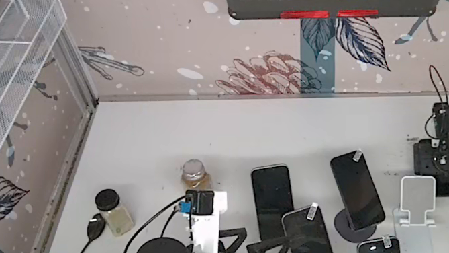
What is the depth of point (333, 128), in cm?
125.3
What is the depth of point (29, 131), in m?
1.02
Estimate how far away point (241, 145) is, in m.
1.14
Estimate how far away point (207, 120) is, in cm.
123.1
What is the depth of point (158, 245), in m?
0.55
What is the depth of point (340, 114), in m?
1.26
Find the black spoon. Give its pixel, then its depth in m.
(95, 226), 0.988 m
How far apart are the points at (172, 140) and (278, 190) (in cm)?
37.5
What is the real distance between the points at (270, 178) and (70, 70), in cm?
62.8
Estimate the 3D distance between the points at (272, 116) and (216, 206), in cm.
63.6
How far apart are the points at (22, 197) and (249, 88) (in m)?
0.57
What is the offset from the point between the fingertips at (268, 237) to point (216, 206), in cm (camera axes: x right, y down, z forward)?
-6.4, -5.7, -7.6
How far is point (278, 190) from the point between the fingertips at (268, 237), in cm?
19.0
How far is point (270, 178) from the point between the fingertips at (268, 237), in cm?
19.2
